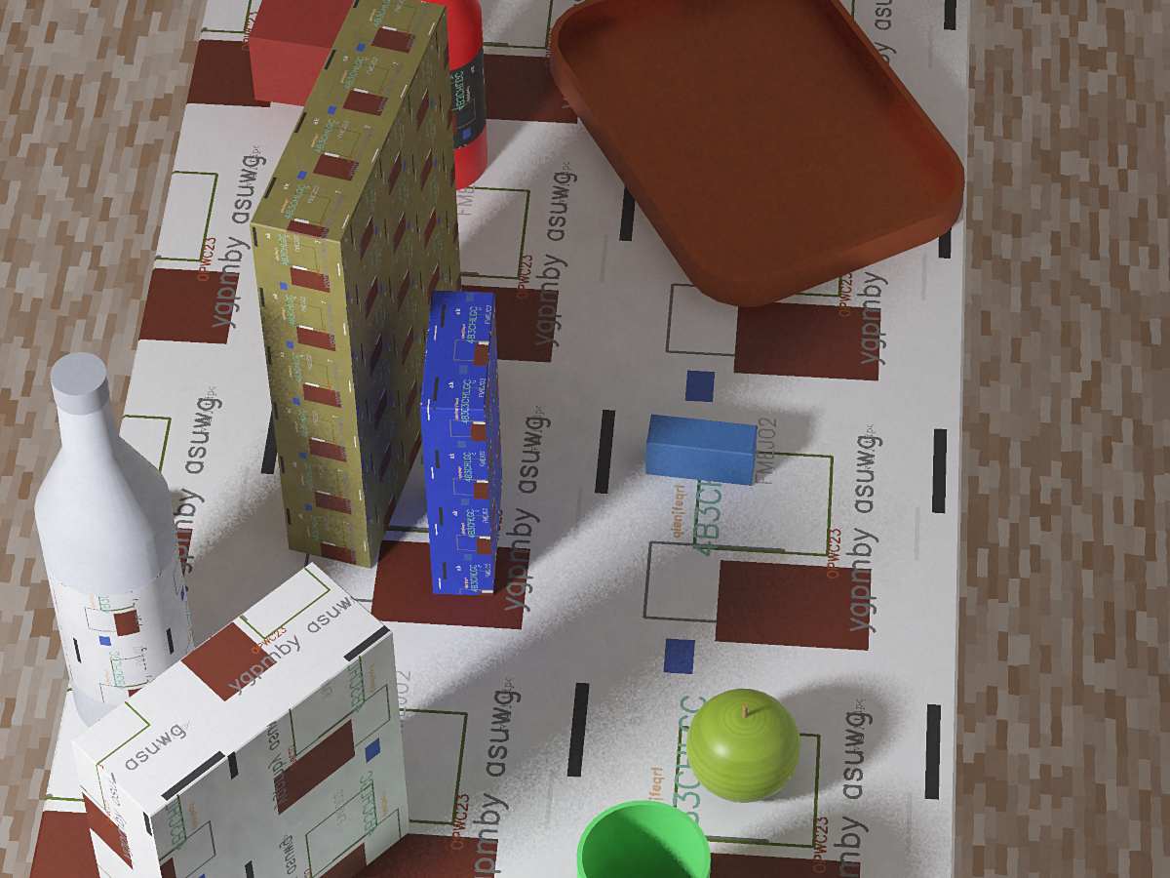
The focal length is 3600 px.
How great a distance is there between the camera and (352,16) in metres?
2.089

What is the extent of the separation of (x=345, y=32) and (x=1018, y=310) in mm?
1470

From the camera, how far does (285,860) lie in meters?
2.010

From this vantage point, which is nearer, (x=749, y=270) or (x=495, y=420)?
(x=495, y=420)

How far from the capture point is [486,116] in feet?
7.864

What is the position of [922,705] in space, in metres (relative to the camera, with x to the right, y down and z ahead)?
(0.202, 0.160, 2.154)

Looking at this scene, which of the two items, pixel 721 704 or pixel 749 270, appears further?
pixel 749 270

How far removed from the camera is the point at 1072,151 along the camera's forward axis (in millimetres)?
3565

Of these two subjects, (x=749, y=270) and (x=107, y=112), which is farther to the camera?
(x=107, y=112)

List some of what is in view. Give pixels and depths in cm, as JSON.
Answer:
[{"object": "box", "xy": [255, 749], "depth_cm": 191.0}]

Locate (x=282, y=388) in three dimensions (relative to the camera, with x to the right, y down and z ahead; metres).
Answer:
(-0.177, -0.029, 2.101)

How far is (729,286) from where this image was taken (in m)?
2.335

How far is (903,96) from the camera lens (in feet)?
7.976

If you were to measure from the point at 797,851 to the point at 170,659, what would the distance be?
38.1 cm

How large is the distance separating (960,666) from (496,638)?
1.073 metres

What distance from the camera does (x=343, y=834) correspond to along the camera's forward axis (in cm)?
204.2

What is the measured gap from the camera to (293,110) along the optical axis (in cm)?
246.0

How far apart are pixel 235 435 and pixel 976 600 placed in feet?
3.653
